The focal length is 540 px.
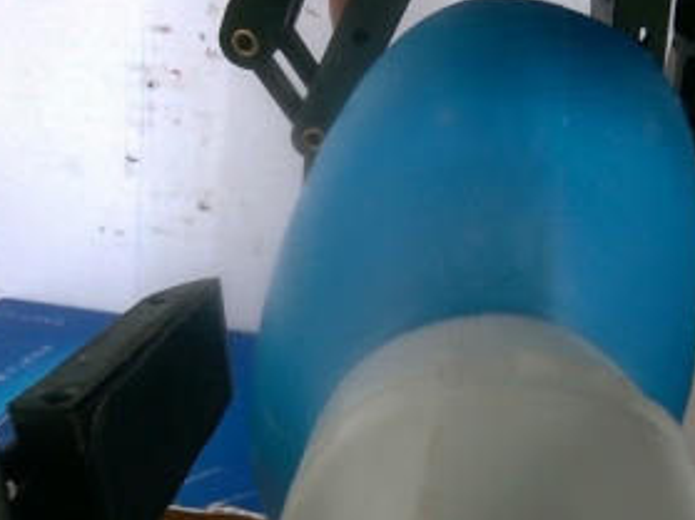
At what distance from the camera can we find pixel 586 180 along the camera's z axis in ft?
0.236

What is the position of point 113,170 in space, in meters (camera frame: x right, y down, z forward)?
(-0.142, -0.055, 0.353)

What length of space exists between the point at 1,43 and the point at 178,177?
12.1 cm

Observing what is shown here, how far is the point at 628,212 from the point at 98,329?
342 millimetres

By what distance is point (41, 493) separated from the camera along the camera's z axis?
0.065 m

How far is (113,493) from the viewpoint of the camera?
0.068 m

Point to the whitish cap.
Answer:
(496, 454)

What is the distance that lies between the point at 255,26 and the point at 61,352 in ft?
0.753

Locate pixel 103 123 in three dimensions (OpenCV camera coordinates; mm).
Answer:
(-145, -82, 345)

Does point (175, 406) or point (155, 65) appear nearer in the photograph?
point (175, 406)

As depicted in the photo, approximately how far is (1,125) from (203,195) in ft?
0.412

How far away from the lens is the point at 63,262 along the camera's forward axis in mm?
375

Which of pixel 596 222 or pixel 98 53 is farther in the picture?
pixel 98 53

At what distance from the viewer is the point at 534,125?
7.3 centimetres

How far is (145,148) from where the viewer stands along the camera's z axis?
0.346 meters

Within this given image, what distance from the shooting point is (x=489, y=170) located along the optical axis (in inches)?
2.85

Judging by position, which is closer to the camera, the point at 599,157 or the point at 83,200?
the point at 599,157

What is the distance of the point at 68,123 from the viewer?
348mm
